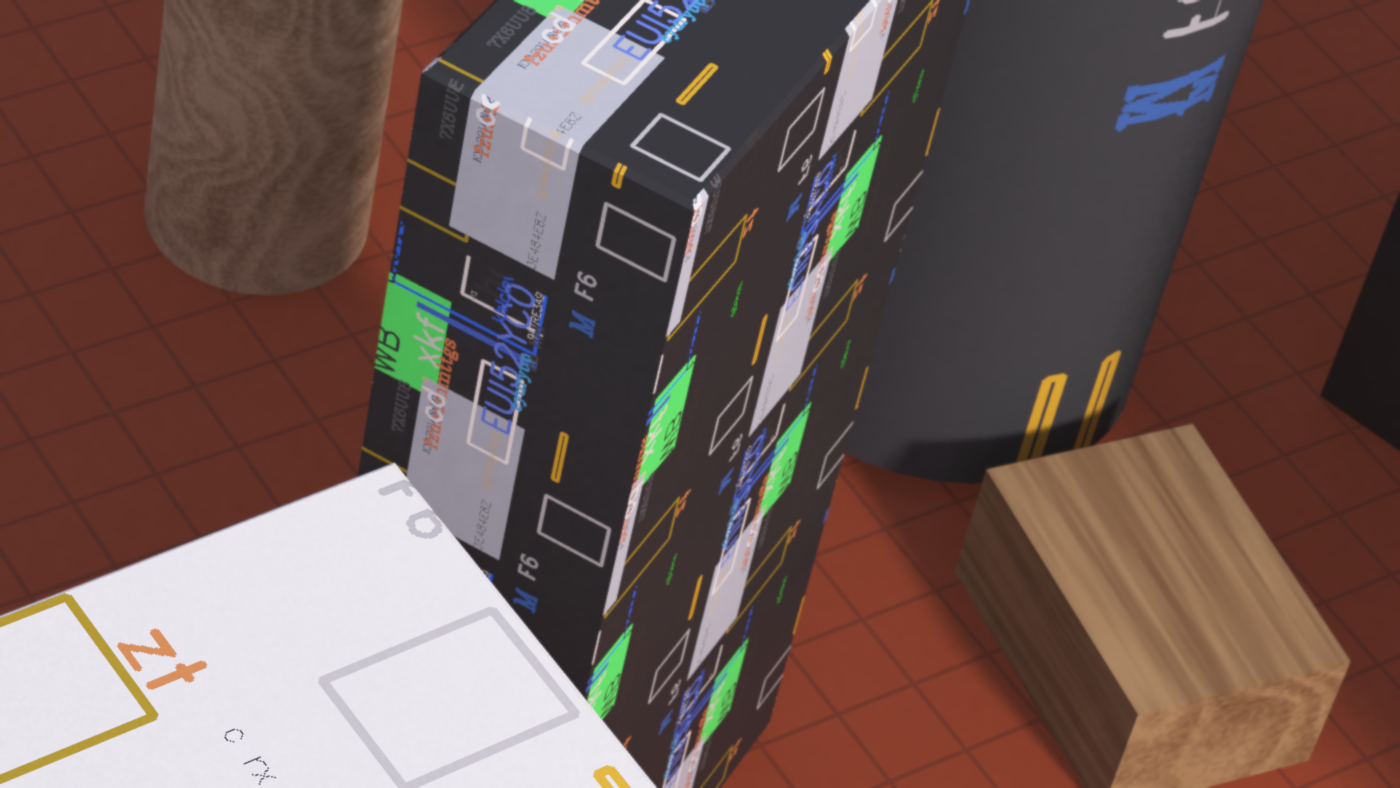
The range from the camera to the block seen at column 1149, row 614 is 672 mm.
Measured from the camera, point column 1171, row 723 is 663 mm away.
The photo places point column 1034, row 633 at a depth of 684 mm.
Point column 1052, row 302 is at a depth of 684 mm.
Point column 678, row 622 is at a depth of 584 mm.
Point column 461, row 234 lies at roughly 514 mm from the camera.
